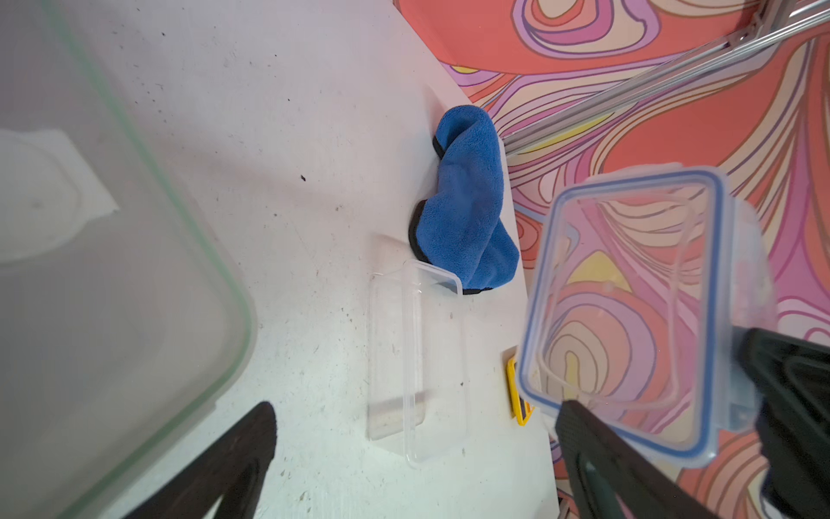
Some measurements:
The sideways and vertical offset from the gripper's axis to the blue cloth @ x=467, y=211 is 2.5 inches right and 1.2 inches down.
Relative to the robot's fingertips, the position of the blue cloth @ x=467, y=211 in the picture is higher.
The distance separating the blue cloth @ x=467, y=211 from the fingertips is 11.8 inches.
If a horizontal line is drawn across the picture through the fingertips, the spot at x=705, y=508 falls below it.
